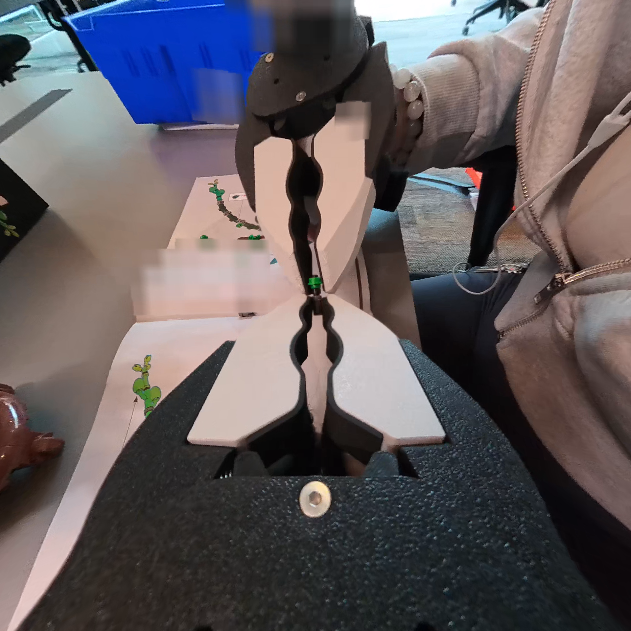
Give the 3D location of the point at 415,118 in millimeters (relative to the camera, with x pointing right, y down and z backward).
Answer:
(78, -153, -206)

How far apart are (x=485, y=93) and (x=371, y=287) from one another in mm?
190

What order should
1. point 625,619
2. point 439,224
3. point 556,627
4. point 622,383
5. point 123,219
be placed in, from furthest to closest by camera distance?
point 439,224 → point 123,219 → point 625,619 → point 622,383 → point 556,627

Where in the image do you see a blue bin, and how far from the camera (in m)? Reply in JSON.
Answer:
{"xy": [164, 58], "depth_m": 0.301}

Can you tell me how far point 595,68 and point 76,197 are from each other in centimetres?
45.5

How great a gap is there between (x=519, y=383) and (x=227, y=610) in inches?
9.74

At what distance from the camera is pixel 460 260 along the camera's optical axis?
1.077m

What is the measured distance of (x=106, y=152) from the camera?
356mm

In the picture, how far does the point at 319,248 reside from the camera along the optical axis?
0.406 ft

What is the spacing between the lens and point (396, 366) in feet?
0.275

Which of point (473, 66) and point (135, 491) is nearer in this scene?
point (135, 491)

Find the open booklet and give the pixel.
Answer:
(218, 290)

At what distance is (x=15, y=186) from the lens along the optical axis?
0.259 meters

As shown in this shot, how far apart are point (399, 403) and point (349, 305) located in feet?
0.168

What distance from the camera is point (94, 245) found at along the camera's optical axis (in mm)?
253

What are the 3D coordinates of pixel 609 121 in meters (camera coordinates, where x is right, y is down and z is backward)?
(0.163, -0.108, -0.147)

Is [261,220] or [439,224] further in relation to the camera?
[439,224]

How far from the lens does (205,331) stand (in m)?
0.190

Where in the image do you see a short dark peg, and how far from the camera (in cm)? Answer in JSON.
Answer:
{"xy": [316, 305], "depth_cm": 12.9}

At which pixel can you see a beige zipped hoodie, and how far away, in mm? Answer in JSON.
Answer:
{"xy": [563, 204], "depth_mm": 180}

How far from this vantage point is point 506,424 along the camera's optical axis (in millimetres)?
229
